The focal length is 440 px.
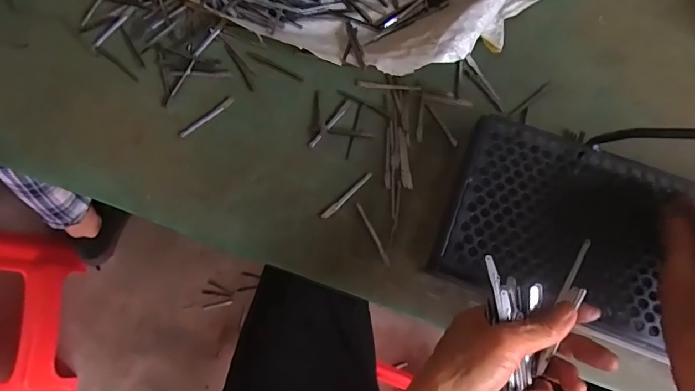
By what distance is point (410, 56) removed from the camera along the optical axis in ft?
1.448

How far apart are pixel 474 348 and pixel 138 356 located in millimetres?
914

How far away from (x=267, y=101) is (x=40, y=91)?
25.3 cm

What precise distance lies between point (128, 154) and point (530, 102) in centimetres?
43.1

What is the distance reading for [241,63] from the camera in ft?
1.618

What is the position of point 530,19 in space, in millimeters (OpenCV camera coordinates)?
(205, -197, 493)

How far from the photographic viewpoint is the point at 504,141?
0.389m

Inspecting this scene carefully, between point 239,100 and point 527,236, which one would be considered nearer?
point 527,236

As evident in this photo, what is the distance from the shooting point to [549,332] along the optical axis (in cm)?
28.9

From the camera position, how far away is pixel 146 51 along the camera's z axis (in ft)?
1.631

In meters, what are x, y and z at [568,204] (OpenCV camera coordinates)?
(0.186, 0.008, 0.372)

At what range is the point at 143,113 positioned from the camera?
0.478 metres

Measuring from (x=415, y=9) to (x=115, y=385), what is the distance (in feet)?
3.168

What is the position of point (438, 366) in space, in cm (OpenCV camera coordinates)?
(5.6, 10.6, 27.4)

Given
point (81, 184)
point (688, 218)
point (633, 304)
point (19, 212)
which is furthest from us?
point (19, 212)

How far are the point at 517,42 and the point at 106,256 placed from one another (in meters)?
0.974

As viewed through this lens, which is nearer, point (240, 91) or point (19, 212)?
point (240, 91)

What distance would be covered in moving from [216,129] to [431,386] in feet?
1.091

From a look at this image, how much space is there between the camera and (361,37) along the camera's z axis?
0.494 metres

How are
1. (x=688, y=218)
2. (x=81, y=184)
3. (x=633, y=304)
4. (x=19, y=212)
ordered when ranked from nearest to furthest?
(x=688, y=218)
(x=633, y=304)
(x=81, y=184)
(x=19, y=212)

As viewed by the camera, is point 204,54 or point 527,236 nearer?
point 527,236

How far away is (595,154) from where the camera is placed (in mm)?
384

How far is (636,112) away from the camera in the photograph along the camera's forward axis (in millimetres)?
471
